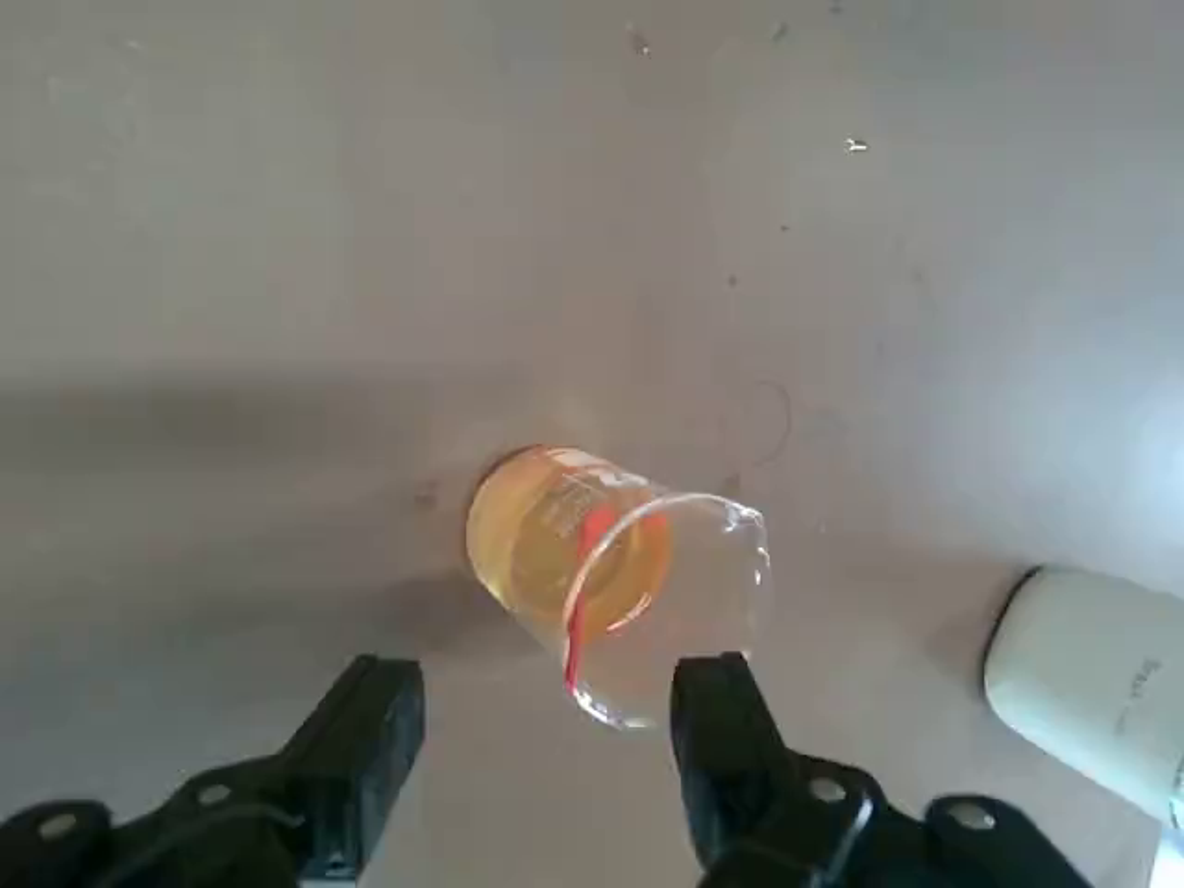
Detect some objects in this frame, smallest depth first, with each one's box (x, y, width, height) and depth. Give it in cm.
clear glass cup: [466, 446, 305, 283]; 28.4 cm
white bottle: [984, 568, 200, 261]; 43.0 cm

